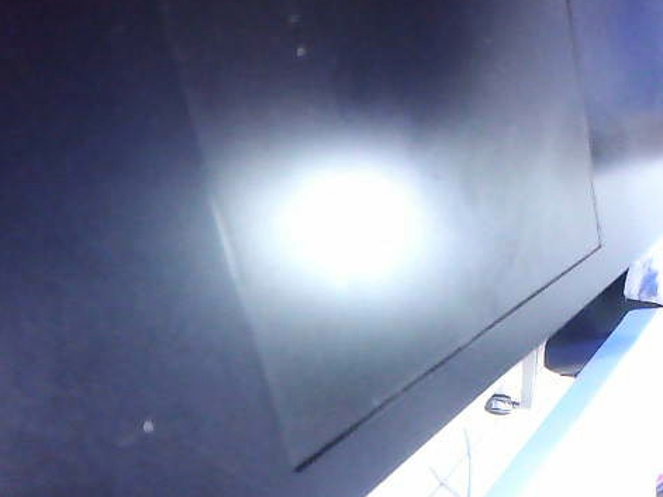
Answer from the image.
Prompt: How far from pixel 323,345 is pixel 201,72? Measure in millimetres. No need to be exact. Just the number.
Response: 37

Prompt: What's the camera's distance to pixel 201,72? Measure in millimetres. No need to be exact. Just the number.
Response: 77

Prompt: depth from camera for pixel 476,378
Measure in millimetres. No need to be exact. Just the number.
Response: 112

